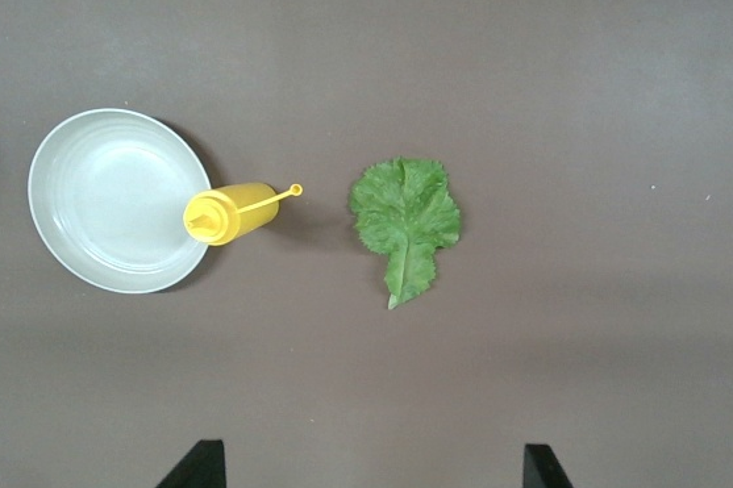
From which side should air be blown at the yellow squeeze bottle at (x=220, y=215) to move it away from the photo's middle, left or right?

Right.

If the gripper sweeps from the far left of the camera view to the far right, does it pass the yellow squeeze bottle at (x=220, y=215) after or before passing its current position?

Before.

